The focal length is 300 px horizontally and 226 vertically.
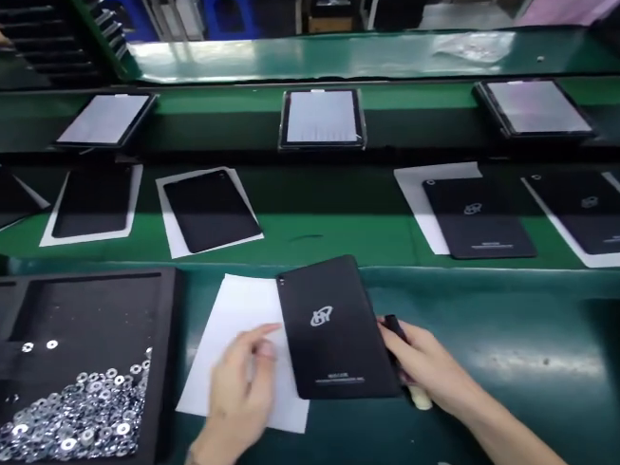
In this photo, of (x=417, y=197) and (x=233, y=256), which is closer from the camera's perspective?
(x=233, y=256)

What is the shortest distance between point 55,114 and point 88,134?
55.6 cm

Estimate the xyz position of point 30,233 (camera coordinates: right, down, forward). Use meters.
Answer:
(-0.497, 0.002, 0.489)

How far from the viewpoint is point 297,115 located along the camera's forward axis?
0.639 metres

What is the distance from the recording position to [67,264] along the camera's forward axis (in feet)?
1.410

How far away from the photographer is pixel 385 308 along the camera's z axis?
1.299ft

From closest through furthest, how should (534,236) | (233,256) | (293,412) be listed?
(293,412) → (233,256) → (534,236)

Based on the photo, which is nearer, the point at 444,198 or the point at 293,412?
the point at 293,412

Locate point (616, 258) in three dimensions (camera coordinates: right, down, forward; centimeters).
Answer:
(44.6, 5.3, 46.8)

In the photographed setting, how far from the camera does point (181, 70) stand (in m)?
1.903

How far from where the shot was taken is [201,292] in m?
0.409

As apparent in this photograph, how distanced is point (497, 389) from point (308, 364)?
0.231 m

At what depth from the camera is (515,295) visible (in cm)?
41.1

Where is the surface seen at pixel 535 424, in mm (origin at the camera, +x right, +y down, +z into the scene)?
(261, 296, 341)

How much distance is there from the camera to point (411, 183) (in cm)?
56.0

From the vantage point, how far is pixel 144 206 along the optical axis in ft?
1.712

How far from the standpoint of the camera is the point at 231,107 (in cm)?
66.1

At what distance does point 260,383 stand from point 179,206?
40.2 centimetres

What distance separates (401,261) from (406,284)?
56 millimetres

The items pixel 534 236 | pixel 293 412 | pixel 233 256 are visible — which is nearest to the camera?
pixel 293 412

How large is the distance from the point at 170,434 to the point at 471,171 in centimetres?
69.5

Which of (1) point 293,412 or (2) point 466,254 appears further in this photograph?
(2) point 466,254

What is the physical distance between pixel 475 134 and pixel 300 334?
58.0cm
